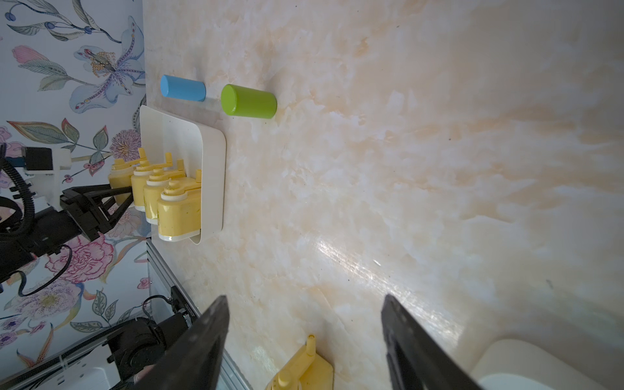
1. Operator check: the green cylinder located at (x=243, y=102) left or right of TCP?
I'd say left.
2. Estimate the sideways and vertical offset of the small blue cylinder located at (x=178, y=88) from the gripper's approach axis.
Move 19.2 centimeters left and 6.6 centimeters up.
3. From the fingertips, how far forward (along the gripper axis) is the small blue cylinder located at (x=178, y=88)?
It's 29.0 centimeters.
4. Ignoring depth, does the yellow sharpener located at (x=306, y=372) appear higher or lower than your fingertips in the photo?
The yellow sharpener located at (x=306, y=372) is lower in the photo.
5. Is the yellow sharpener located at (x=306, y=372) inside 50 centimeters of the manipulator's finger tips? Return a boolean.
True
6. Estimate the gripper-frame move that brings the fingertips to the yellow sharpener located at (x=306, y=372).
You'd move 0.1 centimeters right, 19.5 centimeters down and 7.0 centimeters forward.
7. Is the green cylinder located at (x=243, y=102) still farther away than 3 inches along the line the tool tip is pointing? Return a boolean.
True
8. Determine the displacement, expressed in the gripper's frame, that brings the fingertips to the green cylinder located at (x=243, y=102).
In the gripper frame, the offset from the fingertips to the green cylinder located at (x=243, y=102) is 6.6 centimeters left, 6.0 centimeters up and 17.8 centimeters forward.
